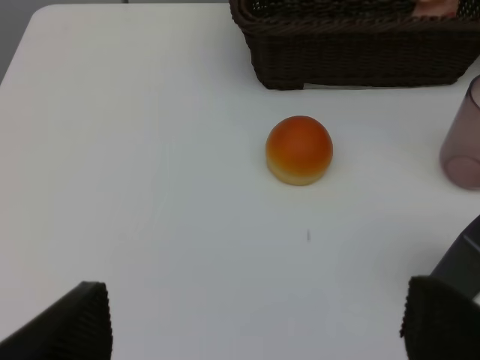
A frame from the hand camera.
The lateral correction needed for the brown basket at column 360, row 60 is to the right.
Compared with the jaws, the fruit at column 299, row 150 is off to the right.
